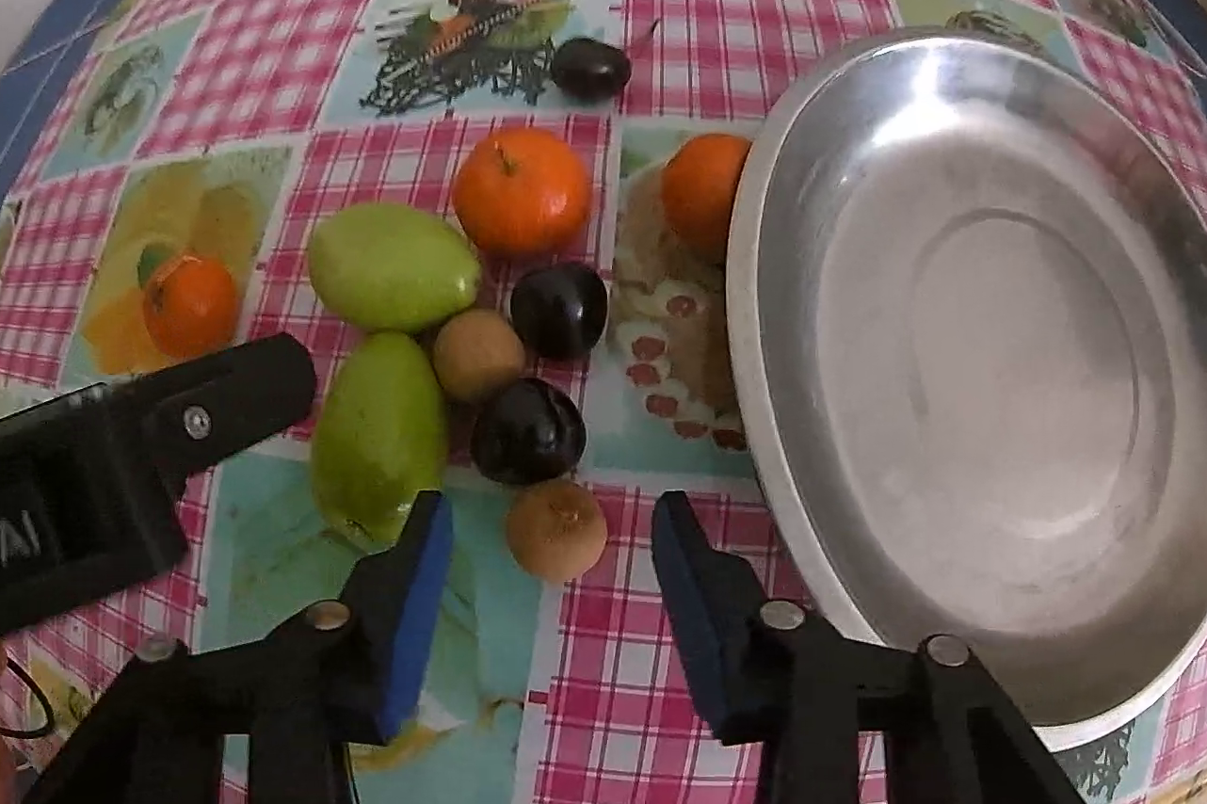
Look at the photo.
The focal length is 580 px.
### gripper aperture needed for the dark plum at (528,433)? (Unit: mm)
Probably around 30 millimeters.

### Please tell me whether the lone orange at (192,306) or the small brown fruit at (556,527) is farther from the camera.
Looks like the lone orange.

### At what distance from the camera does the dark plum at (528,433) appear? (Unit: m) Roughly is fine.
Estimated at 0.14 meters.

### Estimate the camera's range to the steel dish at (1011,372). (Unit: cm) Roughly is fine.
14 centimeters or so.

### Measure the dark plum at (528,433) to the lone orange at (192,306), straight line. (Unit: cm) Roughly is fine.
I'd say 12 centimeters.

